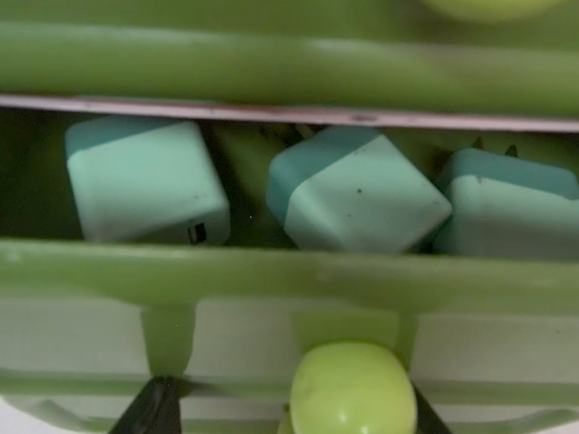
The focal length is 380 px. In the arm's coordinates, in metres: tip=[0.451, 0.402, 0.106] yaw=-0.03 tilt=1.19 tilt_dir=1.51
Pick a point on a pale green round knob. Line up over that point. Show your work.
Pale green round knob: pixel (351, 398)
Where the gripper would land: (291, 401)
Gap right in the image ≈ 0.008 m
Gap up in the image ≈ -0.007 m
Image right, in the arm's axes = (cos(yaw), sin(yaw)) = (cos(-0.03), sin(-0.03)) = (1.000, -0.030)
Image up, in the arm's axes = (-sin(yaw), cos(yaw)) = (0.030, 1.000)
Move = gap right · image right + gap up · image up = 0.008 · (1.000, -0.030) + (-0.007) · (0.030, 1.000) = (0.008, -0.007) m
New position = tip + move = (0.451, 0.402) + (0.008, -0.007) = (0.459, 0.395) m
Distance to move = √(0.008² + (-0.007)²) = 0.011 m
Lined up already (within 0.02 m)? 0.011 < 0.02, so yes
